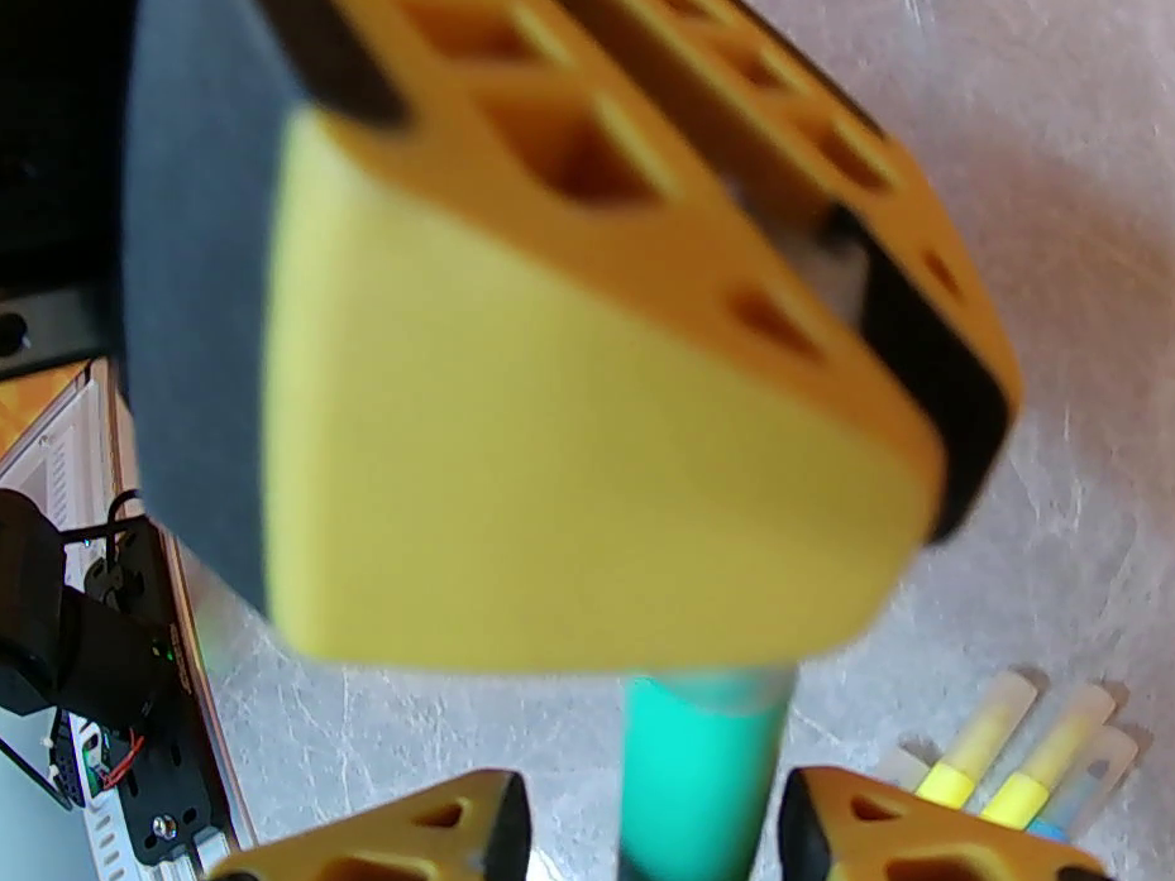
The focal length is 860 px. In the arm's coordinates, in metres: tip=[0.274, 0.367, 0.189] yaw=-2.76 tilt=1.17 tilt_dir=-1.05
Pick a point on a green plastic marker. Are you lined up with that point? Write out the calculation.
Green plastic marker: pixel (701, 736)
Spot straight below the gripper: (654, 784)
Error right in the picture ≈ 0.011 m
Error up in the picture ≈ 0.000 m
Picture right, in the arm's axes = (cos(yaw), sin(yaw)) = (cos(-2.76), sin(-2.76)) = (-0.928, -0.372)
Picture up, in the arm's axes = (-sin(yaw), cos(yaw)) = (0.372, -0.928)
Move = error right × picture right + error up × picture up = 0.011 × (-0.928, -0.372) + 0.000 × (0.372, -0.928) = (-0.010, -0.004) m
Goal = tip + move = (0.274, 0.367) + (-0.010, -0.004) = (0.264, 0.363) m
Length of the move = √((-0.010)² + (-0.004)²) = 0.011 m
Lined up (within 0.02 m)? 0.011 < 0.02, so yes
